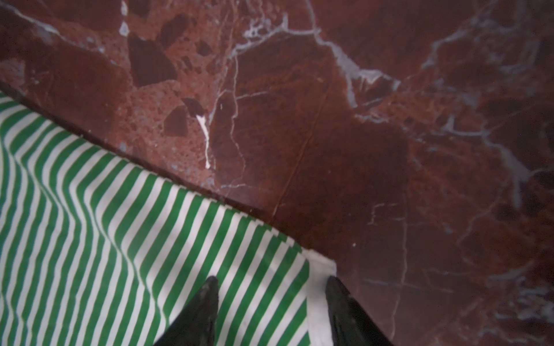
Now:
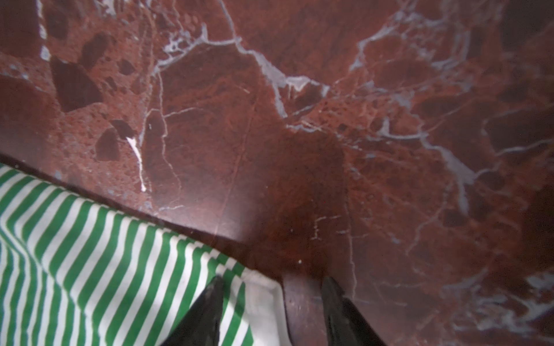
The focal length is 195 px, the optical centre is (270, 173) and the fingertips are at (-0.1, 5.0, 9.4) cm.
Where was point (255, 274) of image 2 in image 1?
[313, 253]
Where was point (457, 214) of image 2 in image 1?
[509, 209]
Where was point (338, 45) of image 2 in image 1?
[413, 43]
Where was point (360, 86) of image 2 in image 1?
[430, 83]
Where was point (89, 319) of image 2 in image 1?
[150, 288]
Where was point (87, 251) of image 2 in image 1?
[150, 221]
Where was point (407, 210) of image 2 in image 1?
[462, 203]
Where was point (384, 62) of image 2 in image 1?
[455, 62]
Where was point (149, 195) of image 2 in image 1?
[212, 172]
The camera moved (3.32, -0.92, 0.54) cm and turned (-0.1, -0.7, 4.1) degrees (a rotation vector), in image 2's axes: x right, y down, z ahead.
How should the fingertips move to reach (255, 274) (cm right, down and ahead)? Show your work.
Same point in image 1: (313, 253)
Lens distortion: small
Corrected for the turn = (313, 253) rotated by (0.1, 0.7, -4.1) degrees = (321, 249)
Parallax in x = 321 − 255 = 66 px
Pixels from centre = 321 − 270 = 51 px
Depth = (focal length × move right − pixels from centre × move ahead) ÷ parallax = (195 × 3.32 − 51 × 0.54) ÷ 66 = (647.4 − 27.54) ÷ 66 = 619.86 ÷ 66 = 9.4 cm
Right of the camera ≈ -0.7 cm
Down from the camera ≈ 4.5 cm
Offset = (right, down, depth) − fingertips = (-0.7, 4.5, 9.4) − (-0.1, 5.0, 9.4) = (-0.6, -0.5, 0.0) cm
Would the fingertips close on that exact spot? yes
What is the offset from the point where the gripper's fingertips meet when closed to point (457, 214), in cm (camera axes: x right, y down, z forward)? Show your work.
Same point in image 1: (509, 209)
Lens distortion: small
Corrected for the turn = (509, 209) rotated by (0.1, 0.7, -4.1) degrees = (517, 192)
Parallax in x = 517 − 457 = 60 px
Pixels from centre = 517 − 270 = 247 px
Depth = (focal length × move right − pixels from centre × move ahead) ÷ parallax = (195 × 3.32 − 247 × 0.54) ÷ 60 = (647.4 − 133.38) ÷ 60 = 514.02 ÷ 60 = 8.6 cm
Right of the camera = (x − centre x) × depth ÷ focal length = (457 − 270) × 8.6 ÷ 195 = 8.2 cm
Down from the camera = (y − centre y) × depth ÷ focal length = (214 − 173) × 8.6 ÷ 195 = 1.8 cm
Offset = (right, down, depth) − fingertips = (8.2, 1.8, 8.6) − (-0.1, 5.0, 9.4) = (8.3, -3.2, -0.8) cm
Would the fingertips close on that exact spot? no
